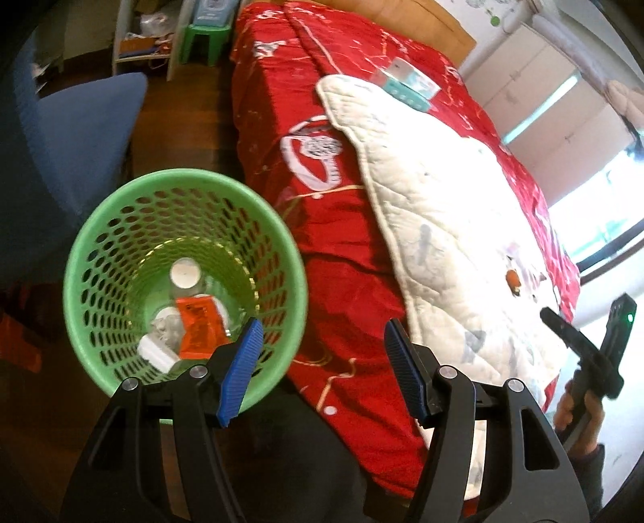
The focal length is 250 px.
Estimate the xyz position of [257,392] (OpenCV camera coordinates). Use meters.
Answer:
(-0.062, 0.124, 0.202)

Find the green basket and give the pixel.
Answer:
(93, 241)

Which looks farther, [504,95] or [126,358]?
[504,95]

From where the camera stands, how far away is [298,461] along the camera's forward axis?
0.588ft

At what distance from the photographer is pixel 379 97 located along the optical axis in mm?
400

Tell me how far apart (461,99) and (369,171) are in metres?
1.550

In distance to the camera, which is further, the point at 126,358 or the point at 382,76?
the point at 382,76

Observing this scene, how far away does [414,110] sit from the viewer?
18.46 inches

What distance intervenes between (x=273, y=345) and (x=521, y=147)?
2.348m

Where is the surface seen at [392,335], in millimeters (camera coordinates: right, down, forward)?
(31, 35, 108)

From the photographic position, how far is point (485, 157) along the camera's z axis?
2.151 ft

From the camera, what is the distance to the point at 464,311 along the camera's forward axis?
0.231 meters

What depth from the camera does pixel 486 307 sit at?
24.6cm

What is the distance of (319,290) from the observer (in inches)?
11.31

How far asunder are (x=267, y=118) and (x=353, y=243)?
0.324 meters

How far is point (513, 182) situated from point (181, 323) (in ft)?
4.658

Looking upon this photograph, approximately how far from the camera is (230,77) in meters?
1.058

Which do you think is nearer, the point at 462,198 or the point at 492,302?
the point at 492,302
